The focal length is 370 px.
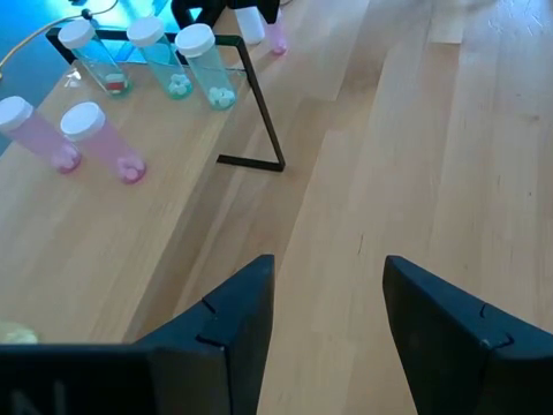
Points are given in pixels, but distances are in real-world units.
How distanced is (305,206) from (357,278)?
10.0 cm

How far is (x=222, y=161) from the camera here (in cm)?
47.6

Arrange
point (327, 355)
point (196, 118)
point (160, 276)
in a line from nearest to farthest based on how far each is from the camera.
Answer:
point (160, 276) → point (196, 118) → point (327, 355)

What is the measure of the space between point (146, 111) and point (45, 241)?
0.131m

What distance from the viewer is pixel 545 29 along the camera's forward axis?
0.469 meters

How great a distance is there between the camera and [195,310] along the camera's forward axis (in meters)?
0.072

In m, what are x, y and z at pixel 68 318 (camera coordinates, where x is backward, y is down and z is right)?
(-0.246, 0.072, -0.134)

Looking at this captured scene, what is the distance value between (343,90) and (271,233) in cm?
22.2

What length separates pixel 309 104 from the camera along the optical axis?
0.492 meters

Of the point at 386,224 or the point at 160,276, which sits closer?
the point at 160,276

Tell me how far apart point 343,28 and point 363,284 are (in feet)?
1.294

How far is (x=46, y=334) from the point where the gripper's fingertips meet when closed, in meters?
0.220

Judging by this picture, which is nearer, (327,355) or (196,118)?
(196,118)

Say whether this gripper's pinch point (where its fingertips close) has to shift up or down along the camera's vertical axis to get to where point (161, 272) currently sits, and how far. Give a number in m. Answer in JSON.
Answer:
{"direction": "down", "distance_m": 0.024}

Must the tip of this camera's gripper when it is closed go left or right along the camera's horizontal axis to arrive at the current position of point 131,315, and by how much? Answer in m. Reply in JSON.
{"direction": "left", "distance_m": 0.106}

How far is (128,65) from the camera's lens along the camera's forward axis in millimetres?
361

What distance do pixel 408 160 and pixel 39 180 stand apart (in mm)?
361

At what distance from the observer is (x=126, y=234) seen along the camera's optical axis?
0.269 m

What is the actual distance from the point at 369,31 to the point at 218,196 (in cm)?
33.0

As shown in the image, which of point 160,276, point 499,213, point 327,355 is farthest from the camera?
point 499,213

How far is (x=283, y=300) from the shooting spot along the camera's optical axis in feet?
1.217

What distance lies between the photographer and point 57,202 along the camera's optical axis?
0.299 m

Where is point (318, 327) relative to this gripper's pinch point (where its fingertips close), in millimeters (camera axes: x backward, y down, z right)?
(-241, 94, 24)

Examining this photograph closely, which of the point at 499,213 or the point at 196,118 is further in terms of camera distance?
the point at 499,213

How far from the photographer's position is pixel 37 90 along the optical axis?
7.028ft

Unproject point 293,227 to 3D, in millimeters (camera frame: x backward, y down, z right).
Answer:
(-408, 22, 19)

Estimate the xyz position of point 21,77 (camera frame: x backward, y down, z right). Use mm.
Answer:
(-2232, -754, -1481)
